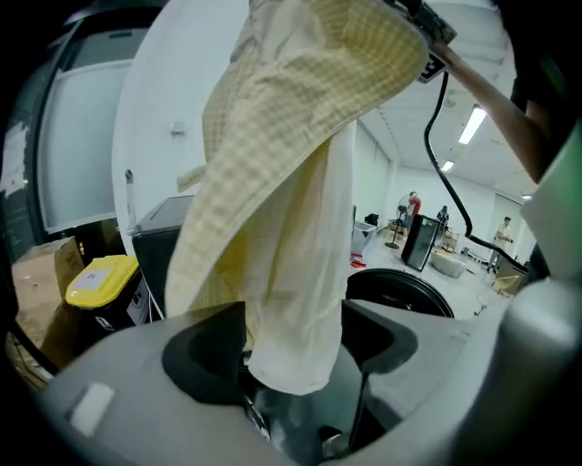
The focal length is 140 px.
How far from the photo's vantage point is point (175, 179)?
0.58m

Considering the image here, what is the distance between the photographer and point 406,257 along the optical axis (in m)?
2.26

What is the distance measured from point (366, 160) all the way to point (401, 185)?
2709 millimetres

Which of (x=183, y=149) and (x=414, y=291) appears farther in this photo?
(x=183, y=149)

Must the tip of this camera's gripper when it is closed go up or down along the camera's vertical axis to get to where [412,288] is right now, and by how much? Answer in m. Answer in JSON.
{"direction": "down", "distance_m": 0.075}

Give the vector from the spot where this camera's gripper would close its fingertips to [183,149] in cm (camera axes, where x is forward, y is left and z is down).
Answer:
(44.5, 60.6, -53.0)

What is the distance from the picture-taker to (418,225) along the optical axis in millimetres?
1947

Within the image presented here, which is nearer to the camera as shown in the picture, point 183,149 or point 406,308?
point 406,308

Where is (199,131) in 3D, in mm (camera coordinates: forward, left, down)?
(570, 526, -595)

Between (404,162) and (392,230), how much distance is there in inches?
98.79

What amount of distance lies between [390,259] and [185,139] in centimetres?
316.1

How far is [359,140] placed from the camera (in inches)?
77.08

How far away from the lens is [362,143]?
2060 mm

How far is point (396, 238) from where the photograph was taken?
347.8 cm

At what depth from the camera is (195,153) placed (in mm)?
607

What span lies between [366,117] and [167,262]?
9.964 ft

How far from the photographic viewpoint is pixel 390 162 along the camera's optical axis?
12.163 feet

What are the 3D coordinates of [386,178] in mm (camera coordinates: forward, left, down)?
(3748, -3043, -1889)

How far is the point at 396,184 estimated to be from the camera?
388.5 cm

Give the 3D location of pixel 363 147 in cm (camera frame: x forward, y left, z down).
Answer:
(211.7, -130.1, -165.3)

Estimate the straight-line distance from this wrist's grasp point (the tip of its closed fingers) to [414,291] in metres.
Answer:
0.34

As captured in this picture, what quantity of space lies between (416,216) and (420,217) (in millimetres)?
96

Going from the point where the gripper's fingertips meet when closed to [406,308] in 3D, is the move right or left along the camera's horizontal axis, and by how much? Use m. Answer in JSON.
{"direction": "right", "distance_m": 0.289}

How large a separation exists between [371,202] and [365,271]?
3411 millimetres
